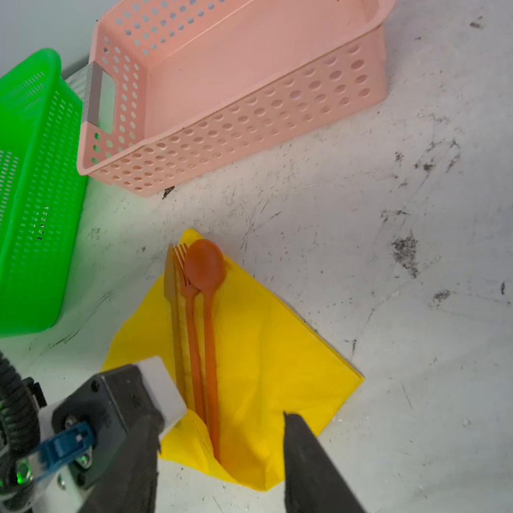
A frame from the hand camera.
### What is the distance that the fingertips are from the yellow napkin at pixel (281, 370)?
Looks like 16.8 cm.

### From the fingertips, how far forward (along the gripper axis) is the spoon at pixel (206, 258)?
The spoon at pixel (206, 258) is 20.1 cm ahead.

### How much do the fingers need to go left or right to get in line with the spoon at pixel (206, 258)?
It's 0.5 cm to the left.

